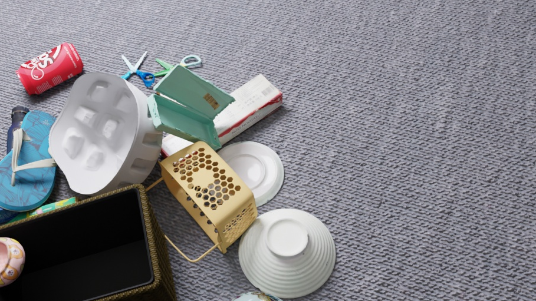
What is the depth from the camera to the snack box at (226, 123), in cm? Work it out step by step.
Edge pixels: (164, 156), (273, 85)
Actual size parallel to the image plane ≈ 27.1 cm
Apparent size = √((273 - 164)² + (156 - 85)²) = 130 px
Focal length ≈ 540 px
Depth = focal length · actual size / apparent size = 540 · 27.1 / 130 = 112.6 cm
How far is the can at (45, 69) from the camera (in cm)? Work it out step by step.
Edge pixels: (22, 84), (79, 54)
Actual size parallel to the image plane ≈ 14.8 cm
Apparent size = √((79 - 22)² + (84 - 54)²) = 64 px
Depth = focal length · actual size / apparent size = 540 · 14.8 / 64 = 124.9 cm
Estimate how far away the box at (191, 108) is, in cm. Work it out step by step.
Edge pixels: (177, 65), (218, 149)
Actual size parallel to the image plane ≈ 17.3 cm
Apparent size = √((218 - 177)² + (149 - 65)²) = 93 px
Depth = focal length · actual size / apparent size = 540 · 17.3 / 93 = 100.5 cm
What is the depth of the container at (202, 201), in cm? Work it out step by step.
Edge pixels: (159, 162), (234, 241)
Actual size parallel to the image plane ≈ 20.1 cm
Apparent size = √((234 - 159)² + (241 - 162)²) = 109 px
Depth = focal length · actual size / apparent size = 540 · 20.1 / 109 = 99.6 cm
